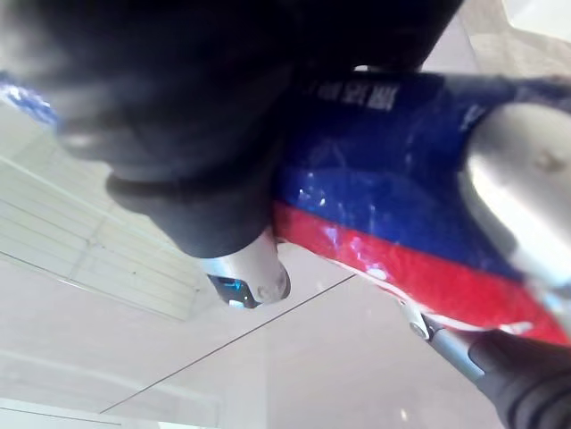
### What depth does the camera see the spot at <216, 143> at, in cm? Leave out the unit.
6.1

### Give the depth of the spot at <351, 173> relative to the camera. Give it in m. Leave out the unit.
0.076

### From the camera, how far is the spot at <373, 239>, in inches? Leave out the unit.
3.0

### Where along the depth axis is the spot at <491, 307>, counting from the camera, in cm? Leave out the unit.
6.8

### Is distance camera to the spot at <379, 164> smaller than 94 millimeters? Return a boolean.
True

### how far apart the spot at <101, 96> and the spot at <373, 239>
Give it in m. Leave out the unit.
0.071

